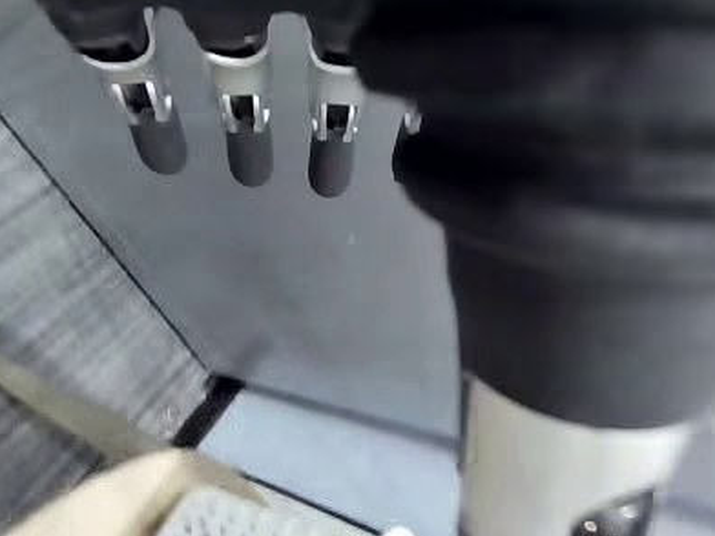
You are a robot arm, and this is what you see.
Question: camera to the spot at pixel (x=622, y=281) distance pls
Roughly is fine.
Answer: About 0.07 m.

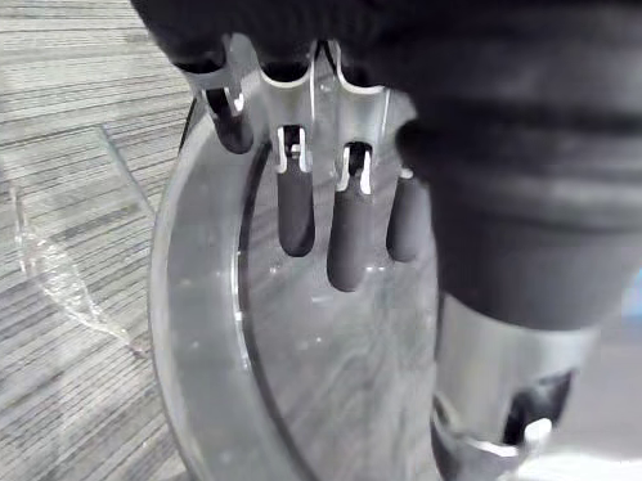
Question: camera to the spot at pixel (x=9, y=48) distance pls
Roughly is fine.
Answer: About 0.49 m.

